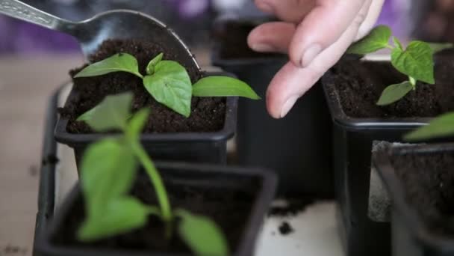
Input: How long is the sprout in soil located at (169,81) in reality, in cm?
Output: 7.4 centimetres
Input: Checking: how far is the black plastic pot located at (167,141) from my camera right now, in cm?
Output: 33.7 centimetres
